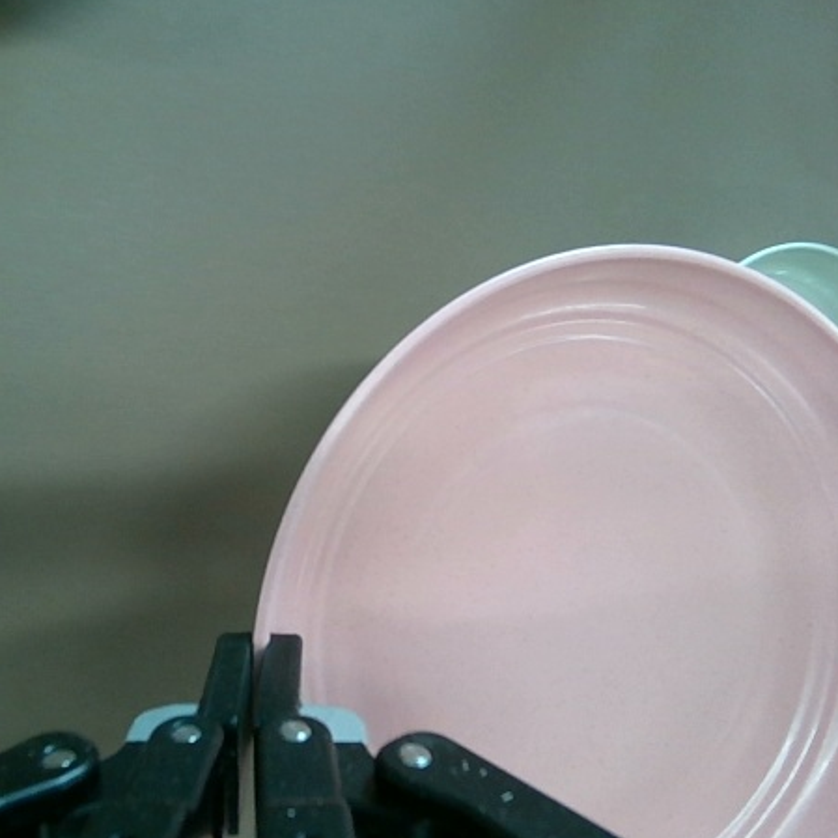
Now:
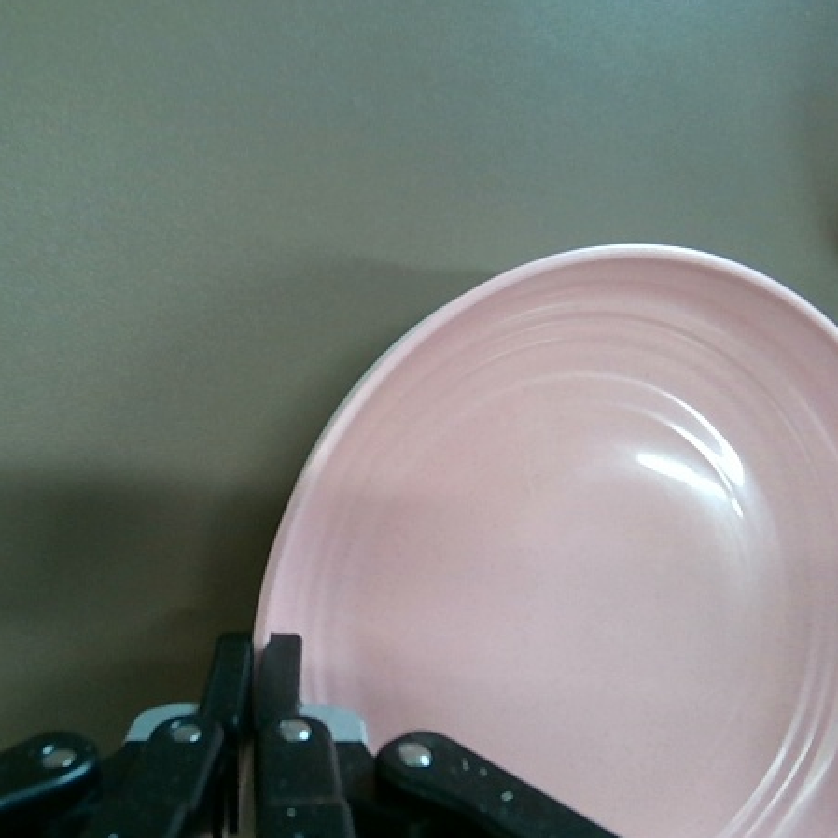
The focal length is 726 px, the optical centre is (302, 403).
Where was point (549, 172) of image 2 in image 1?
[731, 186]
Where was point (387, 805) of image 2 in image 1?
on the gripper
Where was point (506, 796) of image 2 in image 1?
on the gripper
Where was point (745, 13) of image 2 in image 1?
[823, 45]
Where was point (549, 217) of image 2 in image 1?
[736, 213]
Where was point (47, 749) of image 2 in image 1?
on the gripper
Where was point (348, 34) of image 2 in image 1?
[619, 143]
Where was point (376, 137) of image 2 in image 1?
[643, 198]
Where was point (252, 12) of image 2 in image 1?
[574, 148]
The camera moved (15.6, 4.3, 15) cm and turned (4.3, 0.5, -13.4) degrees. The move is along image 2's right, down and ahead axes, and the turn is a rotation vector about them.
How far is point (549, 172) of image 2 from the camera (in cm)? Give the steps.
Same point in image 1: (731, 186)
Lens distortion: small
With the camera's turn undone = (731, 186) rotated by (-4.3, -0.5, 13.4) degrees = (748, 346)
Shift in x = 748 - 549 = 199 px
Pixels from centre = 748 - 302 = 446 px
Depth = (focal length × move right - pixels from centre × move ahead) / shift = (726 × 15.6 - 446 × 15) / 199 = (11325.6 - 6690) / 199 = 4635.6 / 199 = 23.3 cm
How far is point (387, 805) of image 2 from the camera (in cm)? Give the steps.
Same point in image 1: it moves with the camera, so can't triangulate
Depth ≈ 10.7 cm
